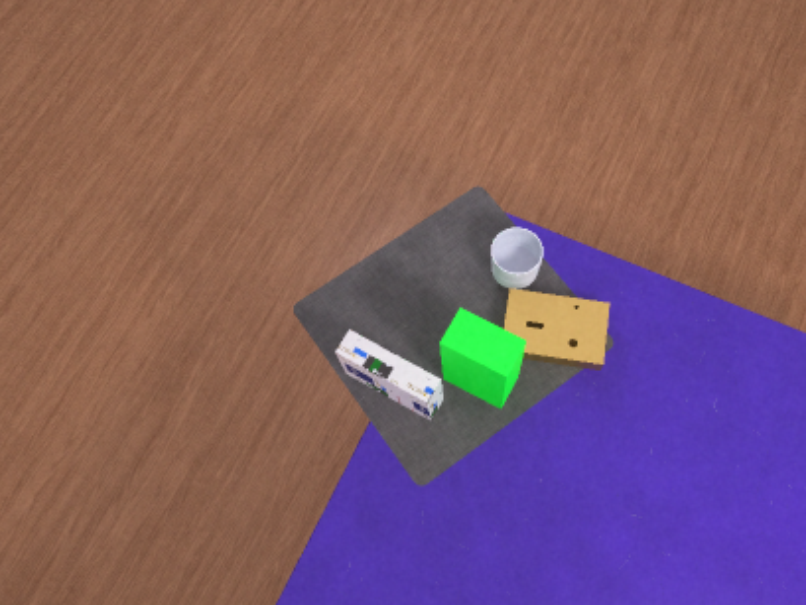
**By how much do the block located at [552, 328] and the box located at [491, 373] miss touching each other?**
about 1.6 cm

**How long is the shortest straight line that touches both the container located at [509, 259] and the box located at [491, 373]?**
about 11.1 cm

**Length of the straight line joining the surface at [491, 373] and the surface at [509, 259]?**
about 25.5 cm

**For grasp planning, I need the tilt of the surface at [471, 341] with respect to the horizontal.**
about 0°

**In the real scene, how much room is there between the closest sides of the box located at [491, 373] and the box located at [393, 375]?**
about 2.5 cm

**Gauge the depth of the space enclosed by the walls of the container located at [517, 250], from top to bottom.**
about 4.9 cm

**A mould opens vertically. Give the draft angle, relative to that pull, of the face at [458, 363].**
about 1°

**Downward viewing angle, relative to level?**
about 67°

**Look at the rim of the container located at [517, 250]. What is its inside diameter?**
about 6.9 cm

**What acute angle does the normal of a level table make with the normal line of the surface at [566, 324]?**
about 0°

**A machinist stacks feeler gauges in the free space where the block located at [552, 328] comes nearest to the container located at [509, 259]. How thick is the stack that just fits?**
about 1.0 cm

